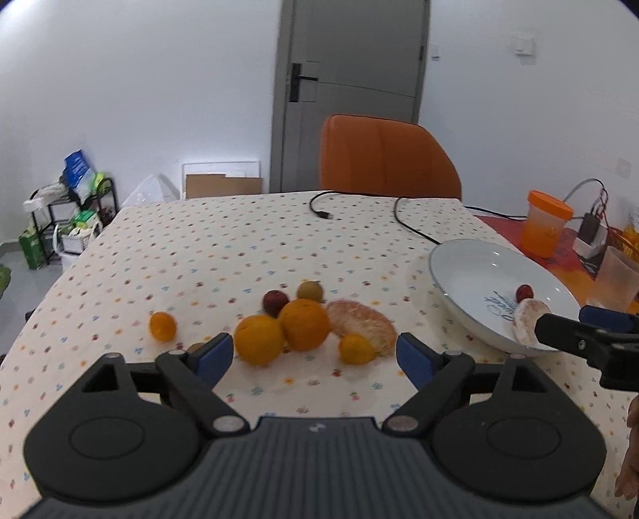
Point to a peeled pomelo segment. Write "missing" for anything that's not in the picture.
(361,321)
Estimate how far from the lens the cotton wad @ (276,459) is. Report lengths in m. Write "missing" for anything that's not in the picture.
missing
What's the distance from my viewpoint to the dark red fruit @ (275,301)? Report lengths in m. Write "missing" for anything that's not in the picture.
~0.263 metres
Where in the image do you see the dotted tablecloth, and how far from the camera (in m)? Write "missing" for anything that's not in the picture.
(199,248), 0.362 metres
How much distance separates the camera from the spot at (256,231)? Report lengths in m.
~0.413 metres
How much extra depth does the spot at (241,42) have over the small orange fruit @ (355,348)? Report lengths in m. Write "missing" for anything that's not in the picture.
~1.024 metres
